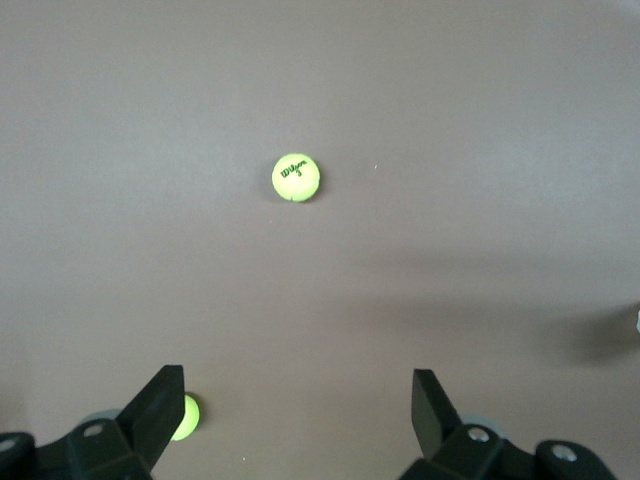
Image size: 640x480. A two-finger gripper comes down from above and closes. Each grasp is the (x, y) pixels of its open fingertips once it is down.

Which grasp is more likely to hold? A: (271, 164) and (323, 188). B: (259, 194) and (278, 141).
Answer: A

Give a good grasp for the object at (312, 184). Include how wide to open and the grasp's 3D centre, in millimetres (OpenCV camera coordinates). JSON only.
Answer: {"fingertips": [[276, 200], [317, 156]], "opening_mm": 88, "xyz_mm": [-39, -97, 574]}

